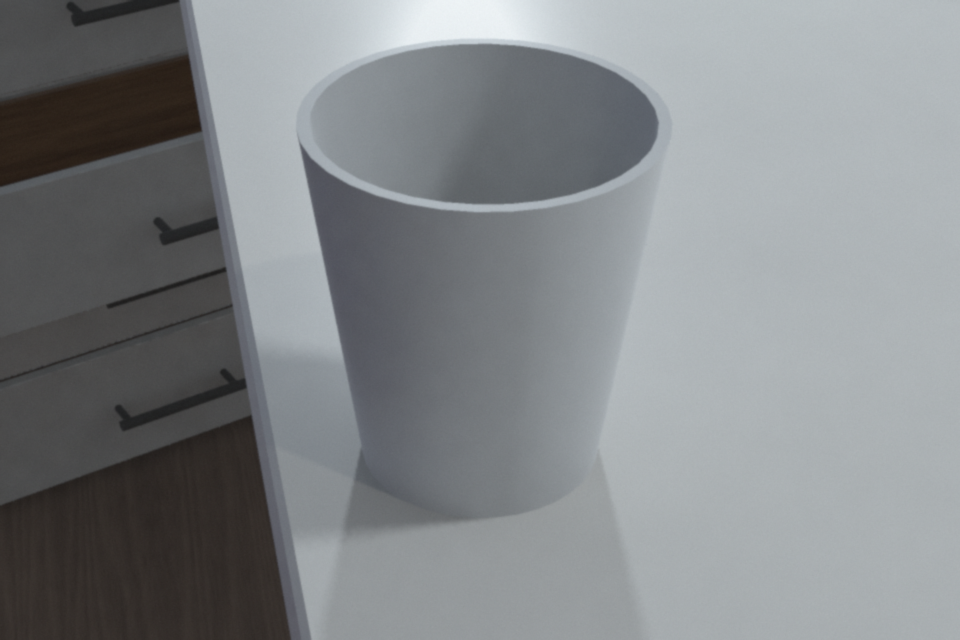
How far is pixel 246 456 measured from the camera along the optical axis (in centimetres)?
189.6

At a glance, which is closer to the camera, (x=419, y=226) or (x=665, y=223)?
(x=419, y=226)

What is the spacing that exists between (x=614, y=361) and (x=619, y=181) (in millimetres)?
58

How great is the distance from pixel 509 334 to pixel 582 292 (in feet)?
0.060

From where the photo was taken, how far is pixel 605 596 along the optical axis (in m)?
0.417

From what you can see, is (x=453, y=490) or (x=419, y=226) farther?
(x=453, y=490)

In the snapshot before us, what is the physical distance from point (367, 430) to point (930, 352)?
0.160 meters

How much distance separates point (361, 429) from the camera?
44.6 centimetres

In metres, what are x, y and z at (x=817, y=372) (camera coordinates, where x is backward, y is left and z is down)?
(-0.491, -0.089, 0.014)

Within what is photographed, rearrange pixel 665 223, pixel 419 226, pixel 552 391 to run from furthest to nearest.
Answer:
pixel 665 223 > pixel 552 391 > pixel 419 226

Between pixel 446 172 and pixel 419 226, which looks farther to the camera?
pixel 446 172

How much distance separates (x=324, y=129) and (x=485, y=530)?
10.0 cm

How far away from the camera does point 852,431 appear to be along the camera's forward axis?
18.47 inches

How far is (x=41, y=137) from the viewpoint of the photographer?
5.592ft

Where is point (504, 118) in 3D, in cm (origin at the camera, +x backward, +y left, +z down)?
(-45.3, -0.6, -4.9)

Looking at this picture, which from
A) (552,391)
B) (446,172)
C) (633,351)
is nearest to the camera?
(552,391)

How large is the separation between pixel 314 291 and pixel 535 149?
9.6cm

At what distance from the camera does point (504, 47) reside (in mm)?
446

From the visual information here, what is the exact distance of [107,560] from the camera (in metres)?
1.760

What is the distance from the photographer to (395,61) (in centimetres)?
44.1

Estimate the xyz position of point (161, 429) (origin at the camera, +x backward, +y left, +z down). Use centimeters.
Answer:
(-188.1, 32.2, 11.1)

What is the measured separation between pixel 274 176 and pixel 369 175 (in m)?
0.135

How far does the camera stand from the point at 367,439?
0.444m
